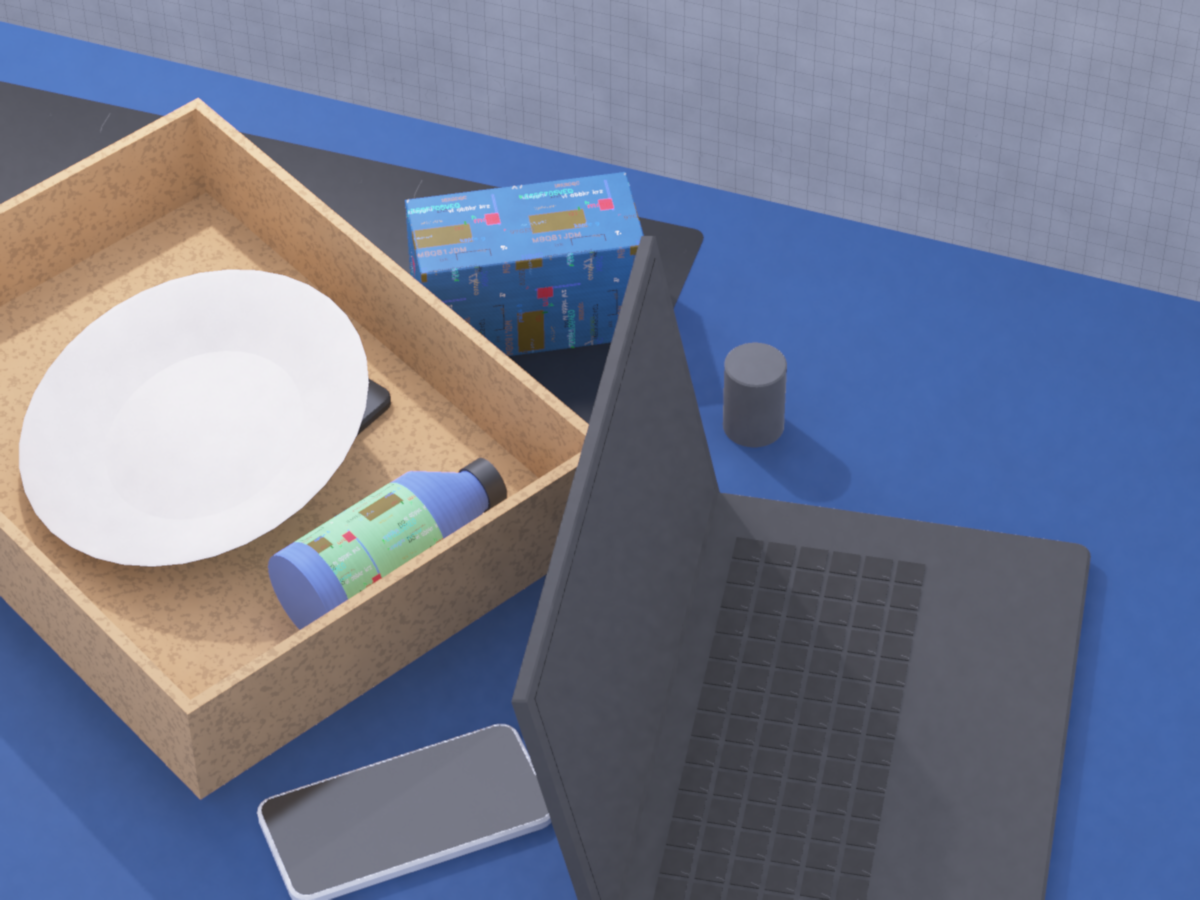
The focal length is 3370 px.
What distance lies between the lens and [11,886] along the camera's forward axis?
181.7 cm

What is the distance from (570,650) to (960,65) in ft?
2.804

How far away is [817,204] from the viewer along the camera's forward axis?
256.1 cm

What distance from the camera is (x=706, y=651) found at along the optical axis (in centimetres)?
191.0

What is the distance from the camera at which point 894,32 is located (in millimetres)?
2416

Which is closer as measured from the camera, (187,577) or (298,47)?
(187,577)

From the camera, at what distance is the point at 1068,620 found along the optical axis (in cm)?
192.4

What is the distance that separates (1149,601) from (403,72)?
2.943 ft

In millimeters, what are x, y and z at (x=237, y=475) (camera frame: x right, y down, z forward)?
(-213, 15, 1985)

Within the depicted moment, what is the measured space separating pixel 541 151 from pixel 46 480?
422 mm

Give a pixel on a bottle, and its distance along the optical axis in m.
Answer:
(379, 537), 1.906 m

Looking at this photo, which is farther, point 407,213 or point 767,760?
point 407,213

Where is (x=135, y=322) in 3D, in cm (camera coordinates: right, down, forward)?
(-28.3, -7.8, 205.7)

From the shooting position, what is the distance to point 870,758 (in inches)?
73.07

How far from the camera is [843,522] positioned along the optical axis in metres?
1.976

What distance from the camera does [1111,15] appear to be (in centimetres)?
233.9

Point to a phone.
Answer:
(403, 814)

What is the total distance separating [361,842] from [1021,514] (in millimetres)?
450

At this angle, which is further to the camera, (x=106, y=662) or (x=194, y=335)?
(x=194, y=335)
